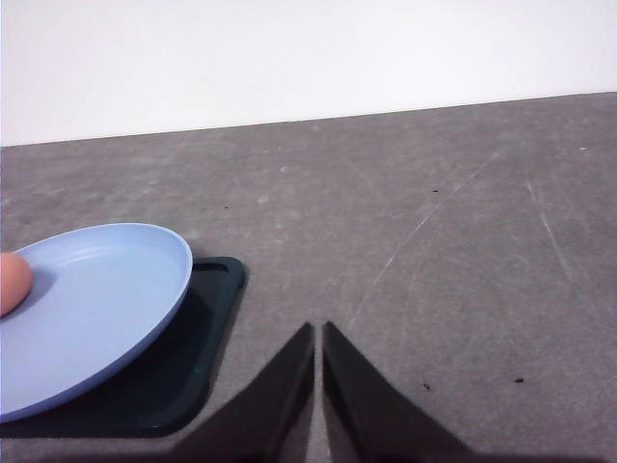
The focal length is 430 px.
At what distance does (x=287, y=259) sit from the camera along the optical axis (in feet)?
1.229

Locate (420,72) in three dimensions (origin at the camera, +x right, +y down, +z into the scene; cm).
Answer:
(15.7, -23.8, 66.2)

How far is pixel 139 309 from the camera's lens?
321mm

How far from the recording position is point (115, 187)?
0.543 m

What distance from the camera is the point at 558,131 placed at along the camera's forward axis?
0.564 m

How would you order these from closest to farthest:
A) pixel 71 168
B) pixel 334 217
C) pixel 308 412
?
1. pixel 308 412
2. pixel 334 217
3. pixel 71 168

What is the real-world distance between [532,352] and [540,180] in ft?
0.805

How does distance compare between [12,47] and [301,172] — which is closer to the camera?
[301,172]

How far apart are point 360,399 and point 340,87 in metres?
0.647

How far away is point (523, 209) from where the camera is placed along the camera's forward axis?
40.9 cm

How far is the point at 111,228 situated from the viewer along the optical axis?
38.6 centimetres

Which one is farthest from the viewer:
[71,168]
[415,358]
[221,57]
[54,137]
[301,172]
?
[54,137]

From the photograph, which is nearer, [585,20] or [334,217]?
[334,217]

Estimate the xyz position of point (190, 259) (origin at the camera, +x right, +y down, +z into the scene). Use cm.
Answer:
(-9.3, 2.2, 32.0)

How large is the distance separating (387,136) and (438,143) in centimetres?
7.4

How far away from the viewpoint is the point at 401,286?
0.330 metres

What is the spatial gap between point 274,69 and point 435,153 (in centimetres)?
28.6

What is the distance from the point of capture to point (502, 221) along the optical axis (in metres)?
0.395

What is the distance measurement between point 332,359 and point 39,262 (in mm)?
365

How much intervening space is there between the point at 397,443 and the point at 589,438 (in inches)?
8.14

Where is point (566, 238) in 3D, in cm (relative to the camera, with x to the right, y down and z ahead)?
(20.6, 0.7, 36.3)

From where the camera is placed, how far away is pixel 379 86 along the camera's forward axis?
67.3 cm

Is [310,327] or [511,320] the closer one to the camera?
[310,327]
